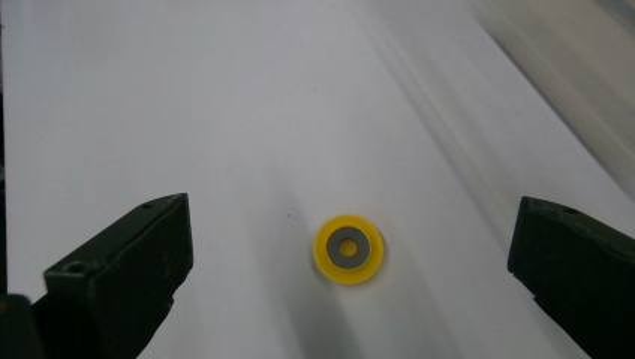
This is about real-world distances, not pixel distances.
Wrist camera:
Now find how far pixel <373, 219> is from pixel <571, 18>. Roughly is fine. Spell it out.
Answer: Seventeen centimetres
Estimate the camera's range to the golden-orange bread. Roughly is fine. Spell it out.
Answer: Not in view
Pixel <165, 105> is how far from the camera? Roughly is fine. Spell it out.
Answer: Nineteen centimetres
